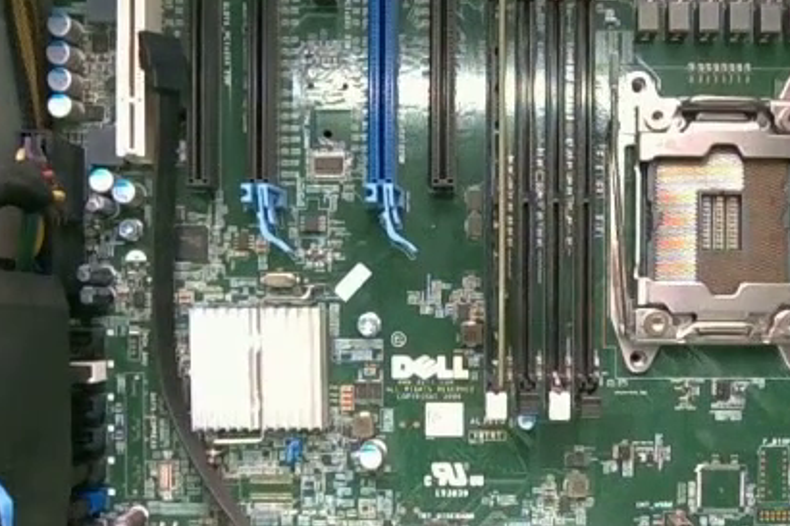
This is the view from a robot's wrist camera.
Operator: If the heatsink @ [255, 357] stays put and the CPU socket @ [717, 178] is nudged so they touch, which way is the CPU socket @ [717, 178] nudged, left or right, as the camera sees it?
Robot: Left.
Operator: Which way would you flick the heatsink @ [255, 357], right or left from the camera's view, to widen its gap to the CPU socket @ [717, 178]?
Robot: Left.
